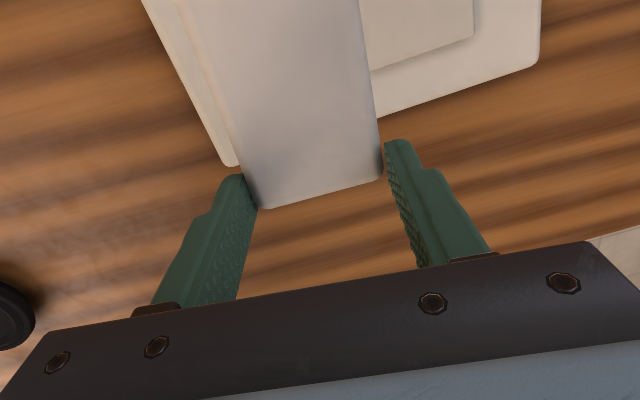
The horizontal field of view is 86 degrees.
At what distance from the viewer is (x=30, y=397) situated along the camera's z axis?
0.200ft

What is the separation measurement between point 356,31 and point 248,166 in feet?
0.211

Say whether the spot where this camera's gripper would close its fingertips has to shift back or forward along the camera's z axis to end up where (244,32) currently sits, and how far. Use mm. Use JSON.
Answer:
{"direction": "back", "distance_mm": 38}

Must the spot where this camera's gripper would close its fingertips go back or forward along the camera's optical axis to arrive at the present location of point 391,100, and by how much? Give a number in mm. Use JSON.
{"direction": "forward", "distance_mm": 120}

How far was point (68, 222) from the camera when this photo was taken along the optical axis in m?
0.322

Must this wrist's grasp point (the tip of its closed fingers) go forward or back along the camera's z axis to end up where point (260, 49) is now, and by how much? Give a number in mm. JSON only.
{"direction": "back", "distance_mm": 35}

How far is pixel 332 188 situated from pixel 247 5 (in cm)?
7.5

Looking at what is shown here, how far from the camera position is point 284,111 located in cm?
13.0

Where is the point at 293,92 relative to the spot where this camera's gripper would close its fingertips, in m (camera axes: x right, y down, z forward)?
(-0.009, -0.029, -0.026)

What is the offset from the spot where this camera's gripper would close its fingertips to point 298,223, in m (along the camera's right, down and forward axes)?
(-0.021, 0.035, 0.204)

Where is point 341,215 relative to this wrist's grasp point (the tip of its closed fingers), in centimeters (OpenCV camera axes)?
(2.3, 2.6, 20.6)

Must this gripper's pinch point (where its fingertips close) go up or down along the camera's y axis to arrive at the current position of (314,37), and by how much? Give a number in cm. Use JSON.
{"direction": "up", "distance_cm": 4.5}

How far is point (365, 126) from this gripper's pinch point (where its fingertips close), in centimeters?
3.1

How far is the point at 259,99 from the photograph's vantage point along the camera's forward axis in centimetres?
12.6

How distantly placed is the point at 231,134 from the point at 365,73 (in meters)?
0.056

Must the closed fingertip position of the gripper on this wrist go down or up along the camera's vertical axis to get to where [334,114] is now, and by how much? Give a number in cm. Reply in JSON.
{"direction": "up", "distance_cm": 2.3}

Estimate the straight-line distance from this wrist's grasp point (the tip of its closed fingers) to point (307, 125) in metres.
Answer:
0.027

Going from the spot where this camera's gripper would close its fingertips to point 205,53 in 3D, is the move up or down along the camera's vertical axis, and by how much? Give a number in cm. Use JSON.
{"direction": "up", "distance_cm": 3.9}

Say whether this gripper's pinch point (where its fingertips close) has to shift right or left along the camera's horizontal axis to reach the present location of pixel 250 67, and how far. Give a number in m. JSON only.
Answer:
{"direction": "left", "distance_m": 0.023}

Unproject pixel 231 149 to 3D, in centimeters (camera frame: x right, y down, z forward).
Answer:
(-7.1, -4.0, 27.5)
